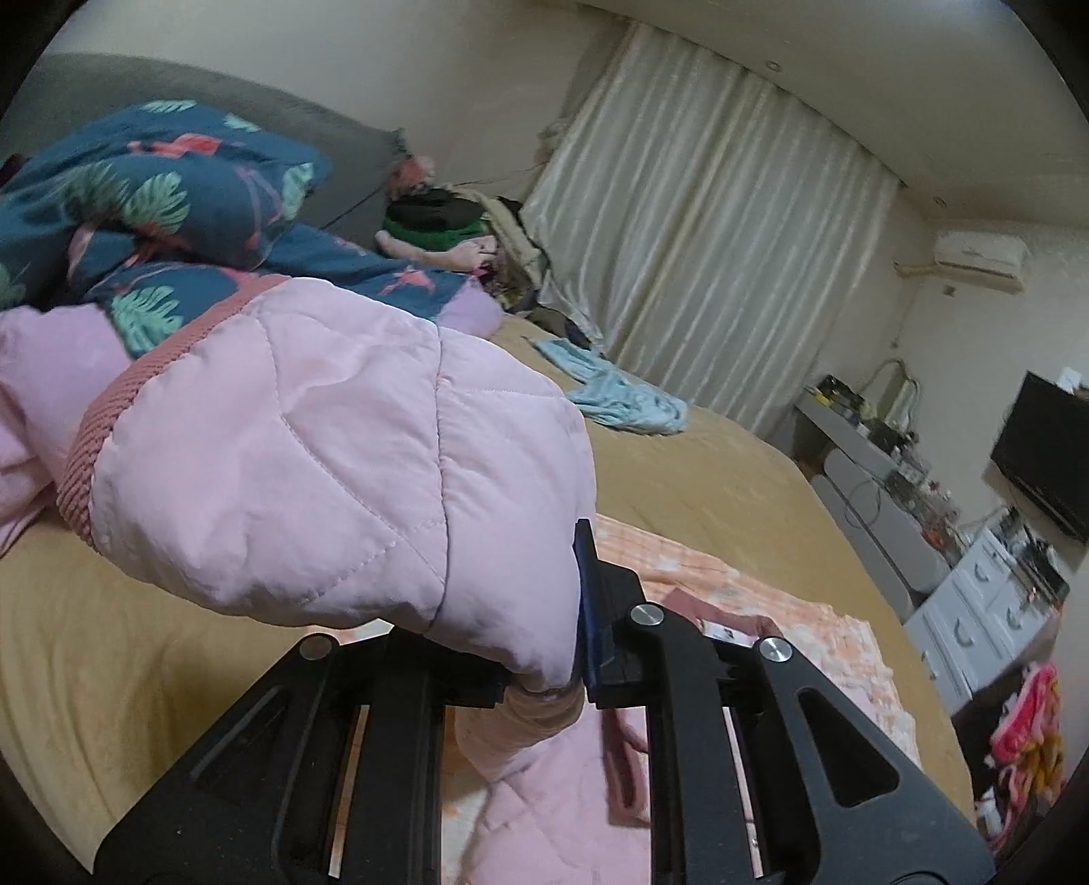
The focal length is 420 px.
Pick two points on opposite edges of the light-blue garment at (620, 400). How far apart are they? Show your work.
Real size ≈ 44.6 cm
Opposite edges: (556, 366), (678, 432)
Apparent size = √((678 - 556)² + (432 - 366)²) = 139 px
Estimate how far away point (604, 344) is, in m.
2.64
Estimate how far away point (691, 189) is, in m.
2.22
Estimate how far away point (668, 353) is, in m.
2.70
